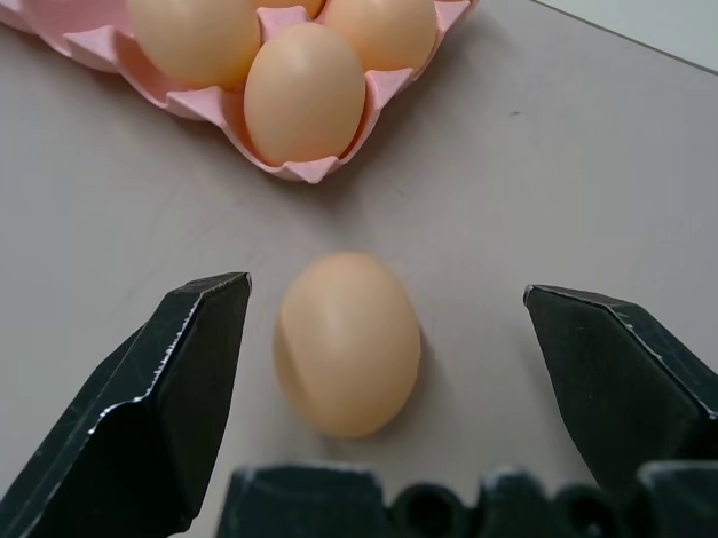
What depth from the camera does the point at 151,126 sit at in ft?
0.590

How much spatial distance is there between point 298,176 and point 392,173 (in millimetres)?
39

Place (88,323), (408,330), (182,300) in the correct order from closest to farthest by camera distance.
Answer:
(182,300), (408,330), (88,323)

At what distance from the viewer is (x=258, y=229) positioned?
6.18 inches

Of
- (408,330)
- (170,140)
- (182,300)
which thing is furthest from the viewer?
(170,140)

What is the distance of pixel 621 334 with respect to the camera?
70 millimetres

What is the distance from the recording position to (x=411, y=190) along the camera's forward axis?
164 millimetres

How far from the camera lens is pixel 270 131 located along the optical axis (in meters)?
0.141

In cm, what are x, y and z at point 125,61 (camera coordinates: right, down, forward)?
(-8.1, -7.2, 15.4)

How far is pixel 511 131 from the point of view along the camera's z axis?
0.178 m

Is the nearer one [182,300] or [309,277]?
[182,300]

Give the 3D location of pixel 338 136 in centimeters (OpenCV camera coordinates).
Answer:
(-0.7, -4.3, 14.4)

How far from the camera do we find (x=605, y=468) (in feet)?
0.241

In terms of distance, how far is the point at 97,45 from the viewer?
0.506 feet

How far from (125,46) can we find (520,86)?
155 mm

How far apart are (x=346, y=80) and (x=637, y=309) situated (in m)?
0.105

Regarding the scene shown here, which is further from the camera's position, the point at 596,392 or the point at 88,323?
the point at 88,323

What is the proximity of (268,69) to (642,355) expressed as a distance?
12.6cm

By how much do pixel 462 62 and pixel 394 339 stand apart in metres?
0.145

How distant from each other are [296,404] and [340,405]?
0.045 ft

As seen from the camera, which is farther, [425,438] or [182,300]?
[425,438]

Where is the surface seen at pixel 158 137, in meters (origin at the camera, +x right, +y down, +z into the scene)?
(-0.080, -0.052, 0.177)

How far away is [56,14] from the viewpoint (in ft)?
0.557
